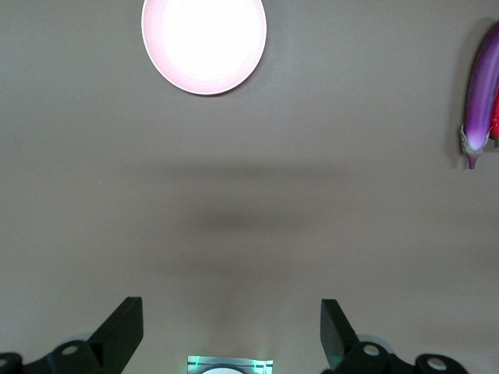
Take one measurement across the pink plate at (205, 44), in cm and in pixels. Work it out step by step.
Physical size ~ 18.8 cm
Opposite edges: (146, 47), (263, 47)
Size in pixels = 263 - 146 = 117 px
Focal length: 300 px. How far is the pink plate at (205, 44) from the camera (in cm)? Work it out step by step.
Distance = focal length * physical size / size in pixels = 300 * 18.8 / 117 = 48.2 cm
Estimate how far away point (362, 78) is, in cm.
51.3
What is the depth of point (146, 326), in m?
0.666
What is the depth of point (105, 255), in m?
0.615
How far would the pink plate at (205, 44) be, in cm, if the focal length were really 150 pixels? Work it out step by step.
Distance = focal length * physical size / size in pixels = 150 * 18.8 / 117 = 24.1 cm
